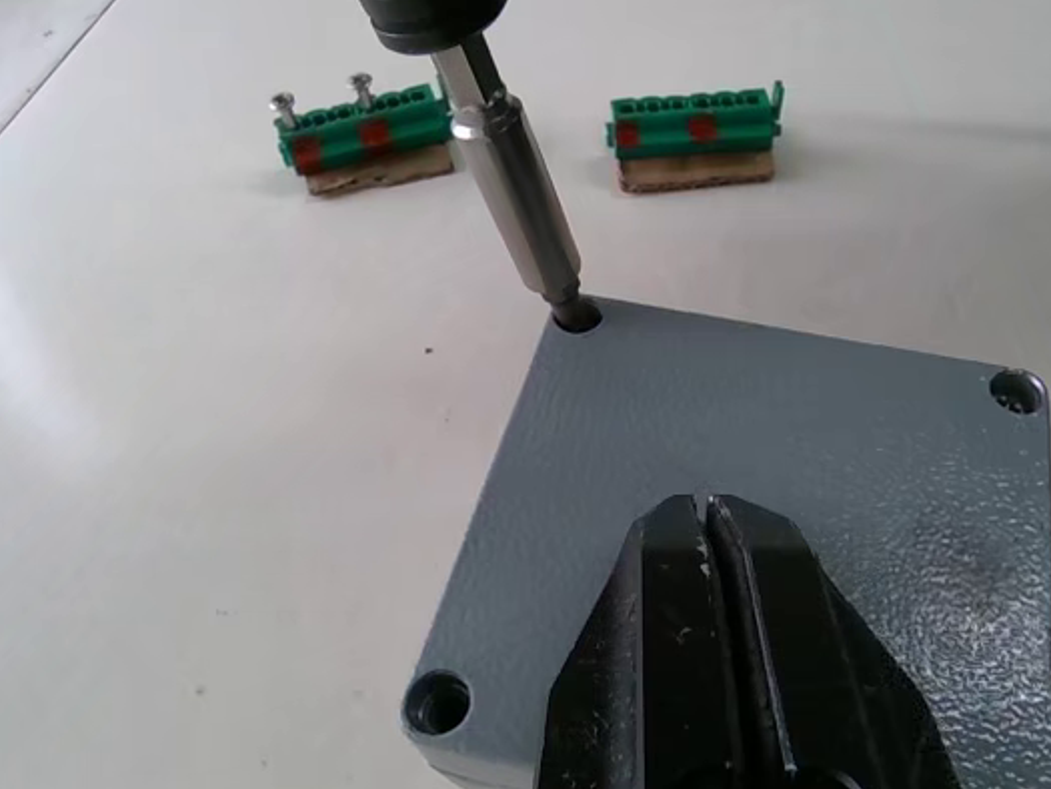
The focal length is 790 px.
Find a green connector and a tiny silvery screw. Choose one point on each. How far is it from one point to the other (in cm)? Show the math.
Green connector: at (719, 123), depth ≈ 22.2 cm
Tiny silvery screw: at (285, 103), depth ≈ 21.6 cm
Gap across the image ≈ 12.0 cm
Depth gap = 22.2 - 21.6 = 0.6 cm
Total distance = √(gap across the image² + depth gap²) = √(12.0² + 0.6²) = 12.0 cm
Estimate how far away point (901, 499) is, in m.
0.107
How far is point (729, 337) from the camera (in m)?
0.122
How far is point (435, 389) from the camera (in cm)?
19.4
